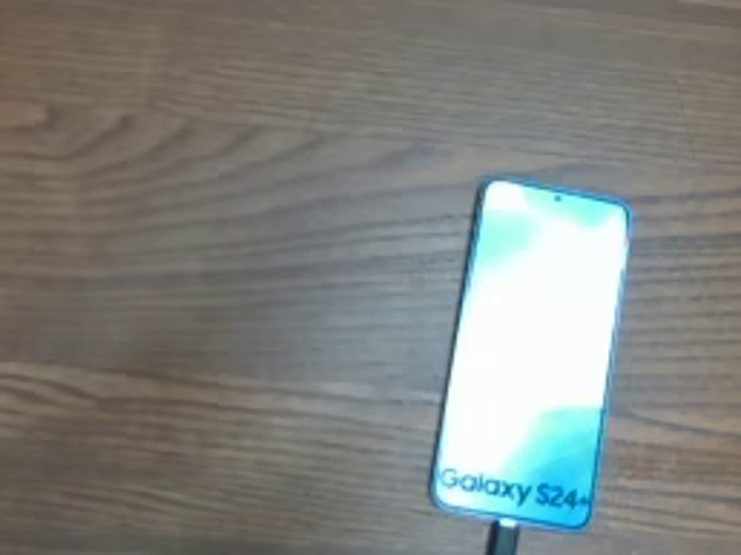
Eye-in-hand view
Is the phone small enough across to fit a 0.12 m opening?
Yes
Estimate the physical length of the phone from the picture. A rough figure will do.
~0.16 m
What depth does the camera see the phone at? A rough figure will do.
~0.43 m
